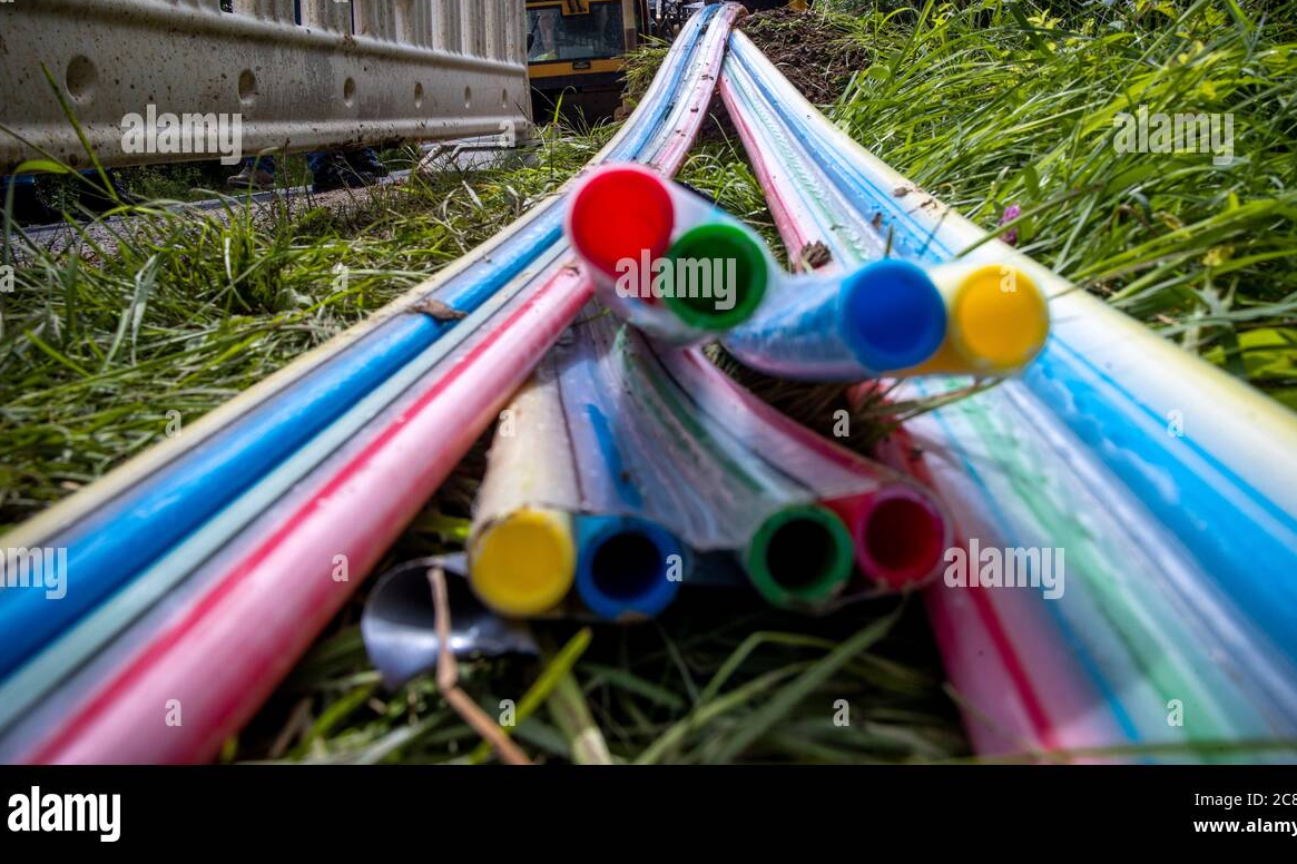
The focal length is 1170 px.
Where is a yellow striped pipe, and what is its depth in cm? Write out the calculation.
Pixel: (526, 507)
Edge pixels: (517, 614), (540, 371)
Size in pixels = √((540 − 517)² + (614 − 371)²) = 244 px
Actual size ≈ 4.9 cm
Distance = focal length × actual size / size in pixels = 1170 × 4.9 / 244 = 23.5 cm
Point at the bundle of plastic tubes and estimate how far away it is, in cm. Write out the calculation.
Pixel: (676, 492)
Edge pixels: (489, 465), (945, 527)
Size in pixels = √((945 − 489)² + (527 − 465)²) = 460 px
Actual size ≈ 9.8 cm
Distance = focal length × actual size / size in pixels = 1170 × 9.8 / 460 = 24.9 cm
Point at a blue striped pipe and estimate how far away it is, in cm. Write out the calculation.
Pixel: (845, 325)
Edge pixels: (724, 346), (944, 305)
Size in pixels = √((944 − 724)² + (346 − 305)²) = 224 px
Actual size ≈ 4.5 cm
Distance = focal length × actual size / size in pixels = 1170 × 4.5 / 224 = 23.5 cm
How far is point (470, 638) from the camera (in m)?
0.241
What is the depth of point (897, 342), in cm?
23.8
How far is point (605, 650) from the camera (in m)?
0.251
